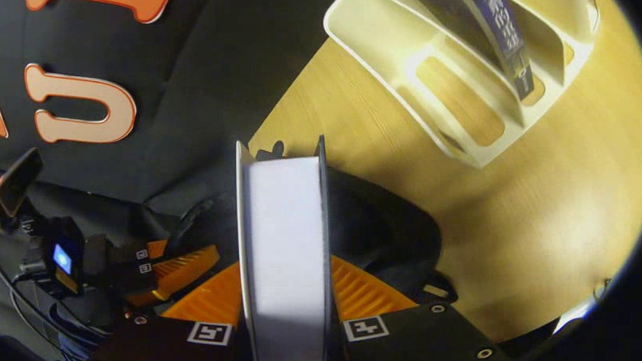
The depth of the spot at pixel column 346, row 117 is 50.4 centimetres.
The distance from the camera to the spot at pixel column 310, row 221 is 11.0 centimetres.
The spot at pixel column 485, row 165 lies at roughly 29.9 centimetres from the camera.
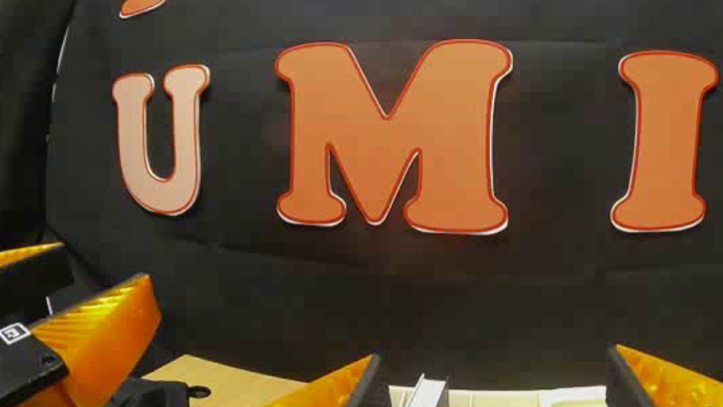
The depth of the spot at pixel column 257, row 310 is 78.8 centimetres.
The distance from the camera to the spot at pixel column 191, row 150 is 74.2 centimetres.
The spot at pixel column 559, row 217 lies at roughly 56.6 centimetres from the camera.
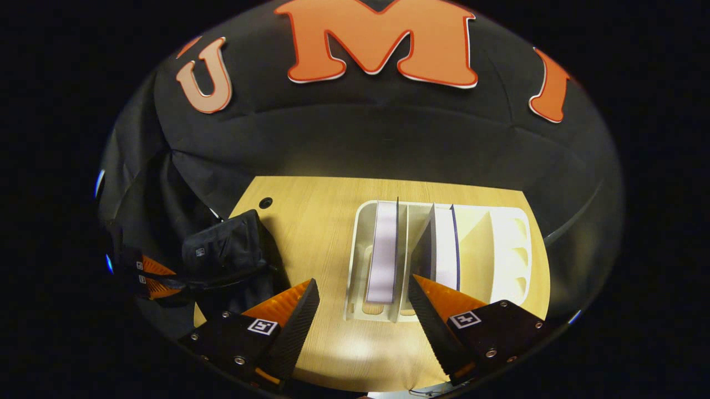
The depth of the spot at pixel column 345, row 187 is 59.9 centimetres.
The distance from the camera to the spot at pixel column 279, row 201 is 57.8 centimetres.
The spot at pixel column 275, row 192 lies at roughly 61.1 centimetres from the camera.
